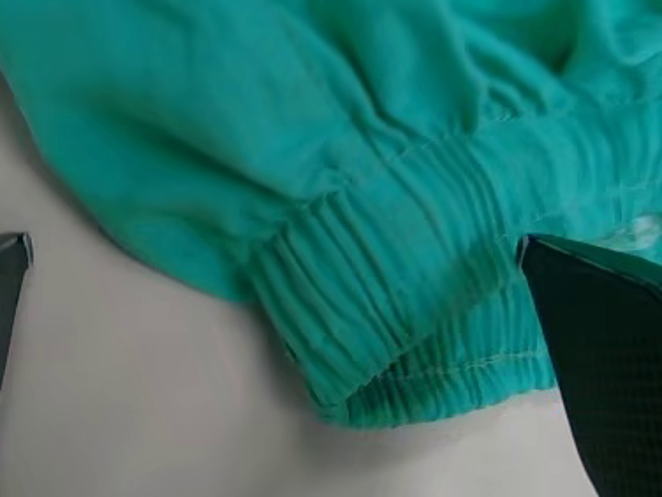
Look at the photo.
Operator: Which one is closer to the lens, the spot at pixel <655, 452> or the spot at pixel <358, 397>, in this image?
Robot: The spot at pixel <655, 452>
Operator: Which lies at the greater depth: the spot at pixel <499, 11> or the spot at pixel <37, 478>?
Robot: The spot at pixel <499, 11>
Operator: If I'm looking through this camera, how far away is the spot at pixel <603, 219>? A rough figure will do.
Robot: 13 cm
Operator: What depth does the camera see the spot at pixel <448, 164> at? A rough figure will do.
Robot: 11 cm
